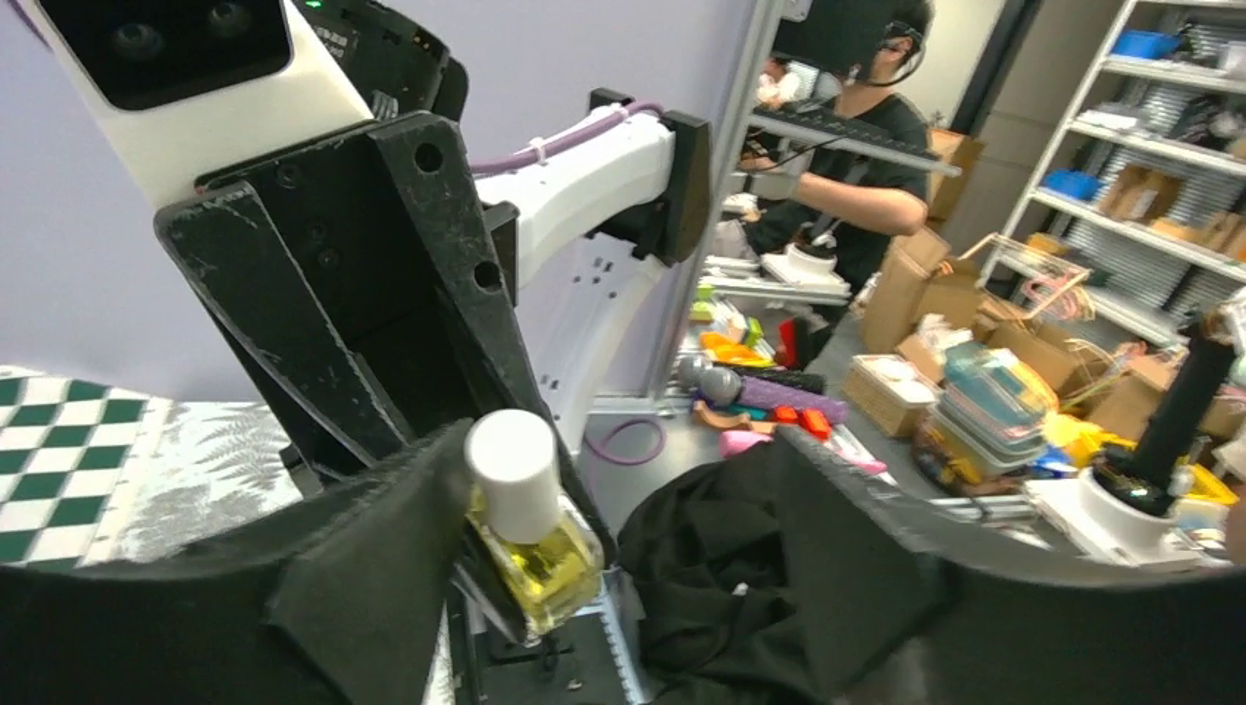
> Tell me if the cardboard box at pixel [919, 250] is up or down from the bottle in this photo.
A) down
B) up
B
> Which way must the bottle move to reach the cardboard box at pixel [919, 250], left or right?
A) right
B) left
A
> To end up at the cardboard box at pixel [919, 250], should the white cap at pixel [512, 441] be nudged left or right?
A) left
B) right
B
> Please state whether the cardboard box at pixel [919, 250] is down or up from the white cap at pixel [512, 441] in the image frame.
A) up
B) down
A
> Is the white cap at pixel [512, 441] more than 30 millimetres in width?
A) Yes
B) No
B
> Is the cardboard box at pixel [919, 250] supposed to come closer to the camera or go farther from the camera to get to the bottle?
A) closer
B) farther
A
> quick depth q: does the cardboard box at pixel [919, 250] need to go farther from the cam or closer to the cam to get to the white cap at pixel [512, 441]?
A) closer
B) farther
A
